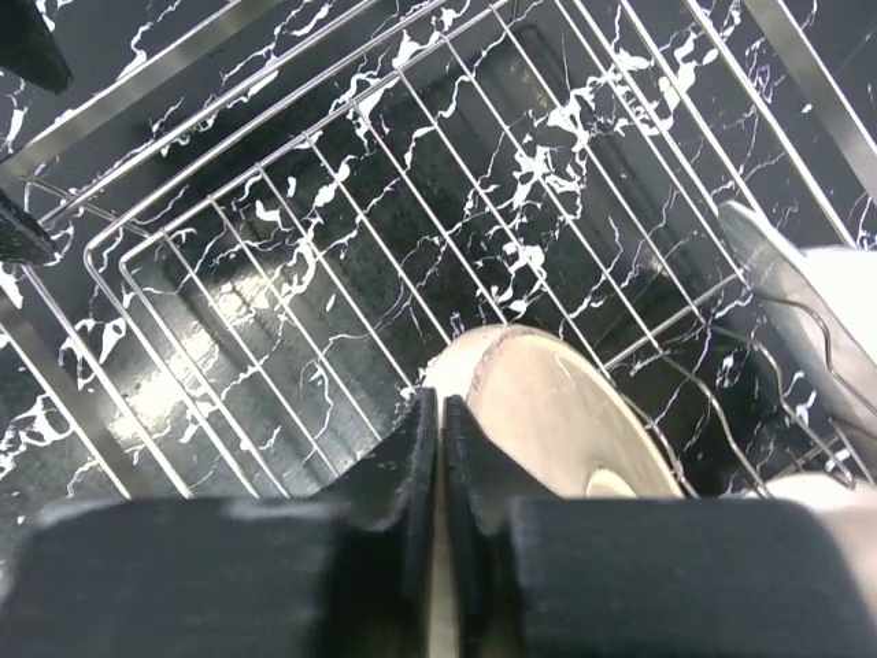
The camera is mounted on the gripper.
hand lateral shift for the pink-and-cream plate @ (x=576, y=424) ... right: 5.4 cm
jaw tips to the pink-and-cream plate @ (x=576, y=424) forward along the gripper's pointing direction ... 2.9 cm
